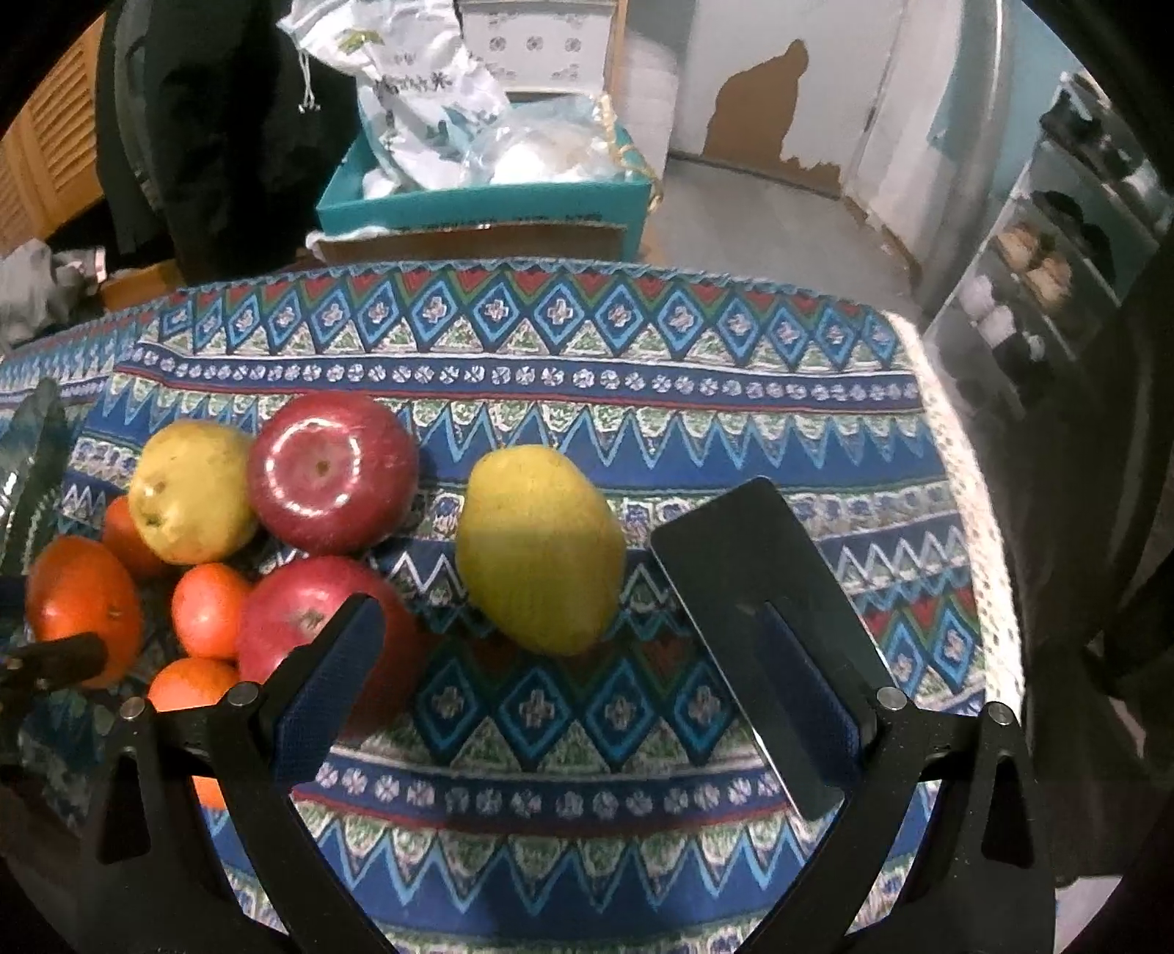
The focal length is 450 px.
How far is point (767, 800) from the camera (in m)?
0.142
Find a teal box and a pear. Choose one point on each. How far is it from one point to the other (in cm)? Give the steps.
Teal box: at (613, 203), depth ≈ 40.4 cm
Pear: at (540, 538), depth ≈ 14.6 cm
Difference across the image ≈ 30.3 cm
Depth difference = 40.4 − 14.6 = 25.8 cm
Total distance = √(difference across the image² + depth difference²) = √(30.3² + 25.8²) = 39.8 cm
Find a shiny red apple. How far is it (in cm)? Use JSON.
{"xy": [332, 461], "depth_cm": 15.2}
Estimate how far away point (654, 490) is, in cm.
21.9
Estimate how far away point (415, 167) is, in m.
0.400
